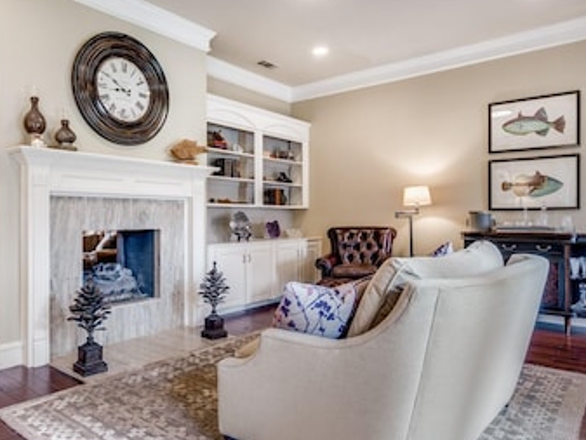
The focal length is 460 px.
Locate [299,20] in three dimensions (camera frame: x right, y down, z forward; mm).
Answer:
(35, -1845, 4248)

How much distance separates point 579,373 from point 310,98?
439 centimetres

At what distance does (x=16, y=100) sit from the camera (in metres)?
3.05

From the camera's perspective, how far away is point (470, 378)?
1.81 metres

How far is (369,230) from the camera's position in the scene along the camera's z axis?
5523 millimetres

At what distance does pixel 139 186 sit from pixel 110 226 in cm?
42

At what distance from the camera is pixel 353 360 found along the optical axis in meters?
1.60

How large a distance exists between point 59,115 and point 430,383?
3.12 metres

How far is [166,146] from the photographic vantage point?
415cm

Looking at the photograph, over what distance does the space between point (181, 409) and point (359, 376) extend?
1.32 meters

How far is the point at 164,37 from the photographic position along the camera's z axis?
411 centimetres

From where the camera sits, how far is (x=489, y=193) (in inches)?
202

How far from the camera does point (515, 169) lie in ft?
16.3

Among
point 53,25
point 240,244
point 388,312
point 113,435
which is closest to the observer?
point 388,312

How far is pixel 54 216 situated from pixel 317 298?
2.39 meters

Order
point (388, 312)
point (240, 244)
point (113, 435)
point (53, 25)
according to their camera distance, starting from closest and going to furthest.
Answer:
point (388, 312) → point (113, 435) → point (53, 25) → point (240, 244)

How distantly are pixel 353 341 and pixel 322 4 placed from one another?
3248mm

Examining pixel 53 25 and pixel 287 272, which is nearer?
pixel 53 25

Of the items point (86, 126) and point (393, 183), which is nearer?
point (86, 126)

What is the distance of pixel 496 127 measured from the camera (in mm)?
5072

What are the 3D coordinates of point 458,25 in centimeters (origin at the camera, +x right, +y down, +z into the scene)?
(152, -184, 454)

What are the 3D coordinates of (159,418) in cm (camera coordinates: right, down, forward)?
(-72, 105, 236)

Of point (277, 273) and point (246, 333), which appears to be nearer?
point (246, 333)
